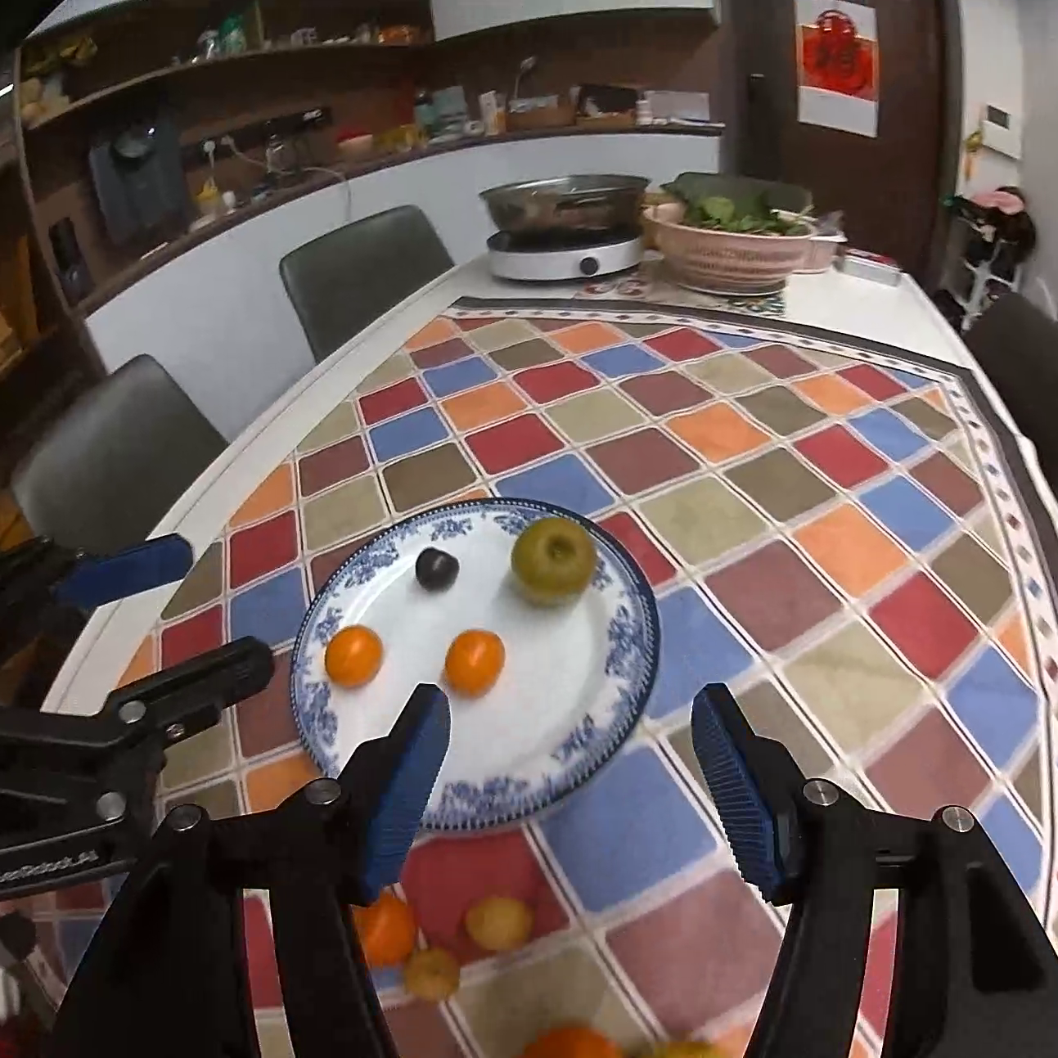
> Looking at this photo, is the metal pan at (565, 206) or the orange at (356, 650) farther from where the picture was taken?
Farther: the metal pan
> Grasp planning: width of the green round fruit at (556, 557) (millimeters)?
46 mm, roughly.
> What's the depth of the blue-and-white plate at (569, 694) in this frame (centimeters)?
It's roughly 25.5 cm from the lens.
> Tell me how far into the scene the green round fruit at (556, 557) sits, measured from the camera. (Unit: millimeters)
The depth is 267 mm.
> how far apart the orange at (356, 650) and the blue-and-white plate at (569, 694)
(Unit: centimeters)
I'd say 11.8 cm.
